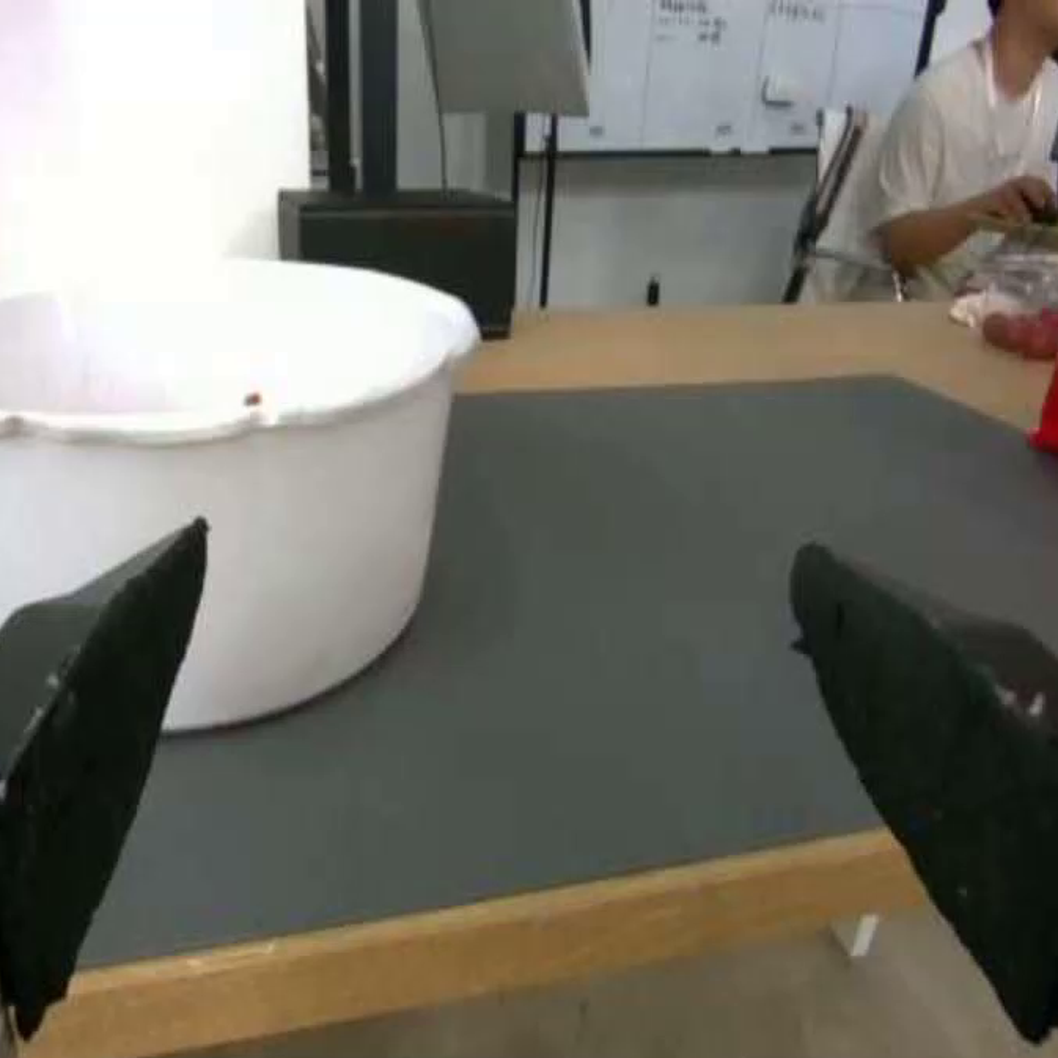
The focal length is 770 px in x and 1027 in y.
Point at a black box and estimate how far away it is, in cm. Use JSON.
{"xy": [451, 241], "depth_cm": 69.6}
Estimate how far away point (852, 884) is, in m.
0.249
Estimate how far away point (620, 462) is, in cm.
49.4
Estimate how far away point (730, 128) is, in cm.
299.3
